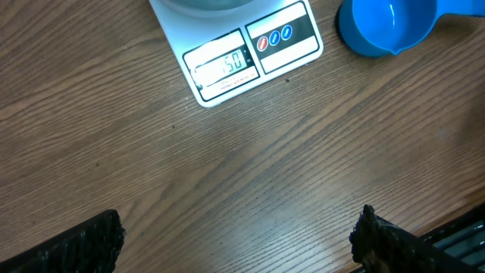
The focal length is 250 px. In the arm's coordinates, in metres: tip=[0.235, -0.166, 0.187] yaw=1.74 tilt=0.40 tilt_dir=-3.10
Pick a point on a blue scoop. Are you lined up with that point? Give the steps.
Blue scoop: pixel (384, 26)
Spot straight below the gripper: (233, 156)
Error right in the picture ≈ 0.172 m
Error up in the picture ≈ 0.153 m
Picture right, in the arm's axes = (cos(yaw), sin(yaw)) = (cos(1.74), sin(1.74)) = (-0.168, 0.986)
Picture up, in the arm's axes = (-sin(yaw), cos(yaw)) = (-0.986, -0.168)
Move = error right × picture right + error up × picture up = 0.172 × (-0.168, 0.986) + 0.153 × (-0.986, -0.168) = (-0.180, 0.144) m
New position = tip + move = (0.235, -0.166) + (-0.180, 0.144) = (0.055, -0.022) m
Length of the move = √((-0.180)² + 0.144²) = 0.231 m
Lined up (within 0.02 m)? 0.231 ≥ 0.02, so no
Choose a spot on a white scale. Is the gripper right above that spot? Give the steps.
White scale: pixel (238, 45)
Spot straight below the gripper: (233, 156)
Error right in the picture ≈ 0.003 m
Error up in the picture ≈ 0.121 m
Picture right, in the arm's axes = (cos(yaw), sin(yaw)) = (cos(1.74), sin(1.74)) = (-0.168, 0.986)
Picture up, in the arm's axes = (-sin(yaw), cos(yaw)) = (-0.986, -0.168)
Move = error right × picture right + error up × picture up = 0.003 × (-0.168, 0.986) + 0.121 × (-0.986, -0.168) = (-0.120, -0.017) m
New position = tip + move = (0.235, -0.166) + (-0.120, -0.017) = (0.115, -0.183) m
Length of the move = √((-0.120)² + (-0.017)²) = 0.121 m
Lined up (within 0.02 m)? 0.121 ≥ 0.02, so no
